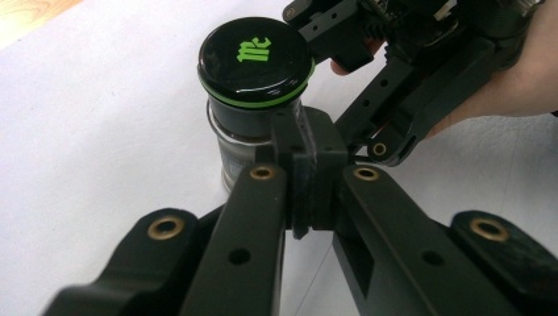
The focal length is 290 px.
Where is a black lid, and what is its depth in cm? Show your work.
Location: (257, 62)
Opposite edges: (199, 62), (312, 62)
Apparent span = 312 − 199 = 113 px
Real span ≈ 3.9 cm
Distance from the camera = focal length × real span / apparent span = 290 × 3.9 / 113 = 10.0 cm
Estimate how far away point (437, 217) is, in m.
0.192
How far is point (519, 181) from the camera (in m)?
0.210
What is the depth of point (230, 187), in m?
0.177
